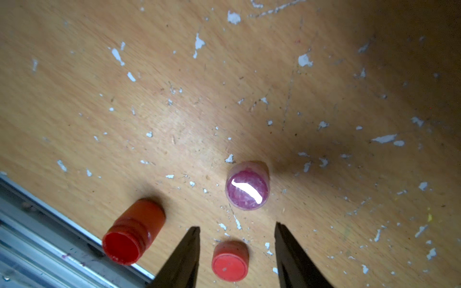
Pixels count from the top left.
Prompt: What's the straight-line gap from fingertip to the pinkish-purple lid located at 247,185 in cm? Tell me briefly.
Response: Around 3.0cm to the pinkish-purple lid located at 247,185.

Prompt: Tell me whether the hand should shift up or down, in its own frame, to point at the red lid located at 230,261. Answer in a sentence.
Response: In the gripper's own frame, pointing straight at the red lid located at 230,261 requires the gripper to move down.

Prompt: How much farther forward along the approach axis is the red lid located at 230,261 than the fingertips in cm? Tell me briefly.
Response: 2.0cm forward.

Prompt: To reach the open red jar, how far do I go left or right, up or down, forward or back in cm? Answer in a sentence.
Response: I'd say 7.3cm to the left, 2.3cm down and 1.3cm forward.

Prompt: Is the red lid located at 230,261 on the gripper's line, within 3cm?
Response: No.

